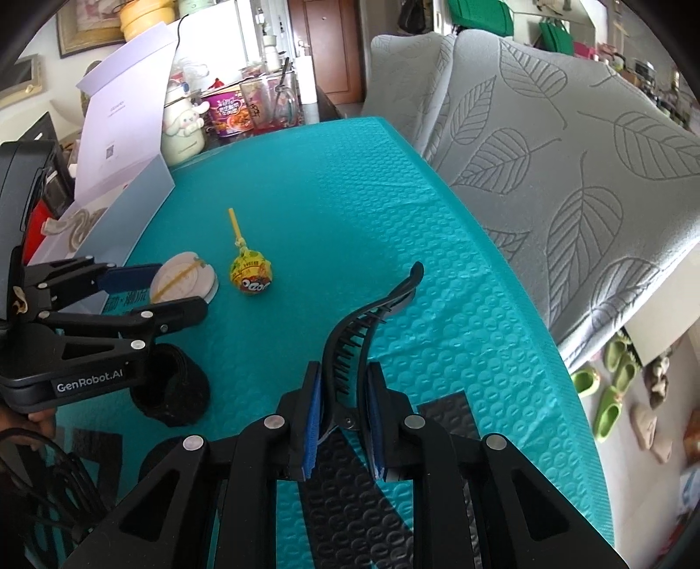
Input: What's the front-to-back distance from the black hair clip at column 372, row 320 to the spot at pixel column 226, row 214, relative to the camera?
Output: 101 millimetres.
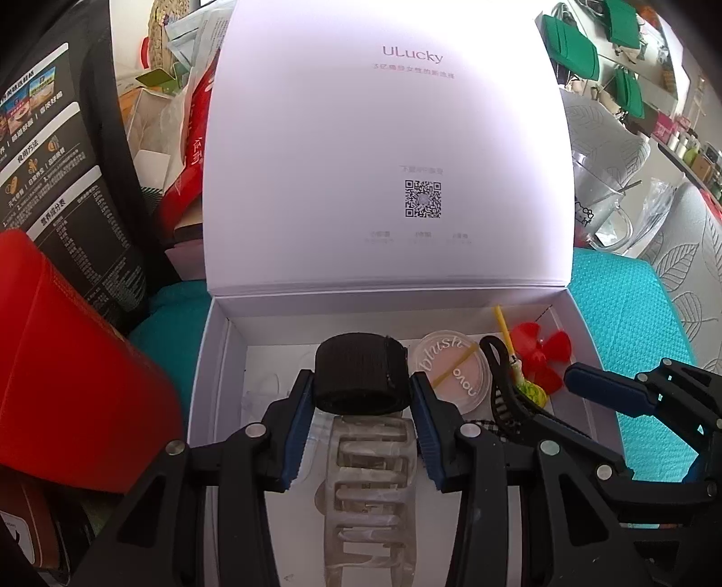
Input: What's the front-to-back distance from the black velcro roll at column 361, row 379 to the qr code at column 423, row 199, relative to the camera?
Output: 26 millimetres.
